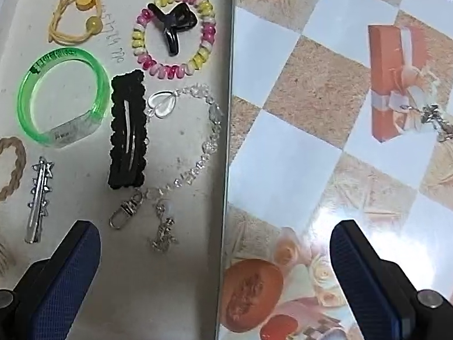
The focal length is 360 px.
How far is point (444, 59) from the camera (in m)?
0.24
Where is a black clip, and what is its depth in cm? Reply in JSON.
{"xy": [127, 137], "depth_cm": 23.9}
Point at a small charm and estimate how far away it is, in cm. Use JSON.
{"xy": [436, 120], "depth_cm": 23.3}
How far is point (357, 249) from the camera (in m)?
0.10
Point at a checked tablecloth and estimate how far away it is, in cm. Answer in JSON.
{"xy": [340, 15], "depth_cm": 26.2}
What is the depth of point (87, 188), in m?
0.24
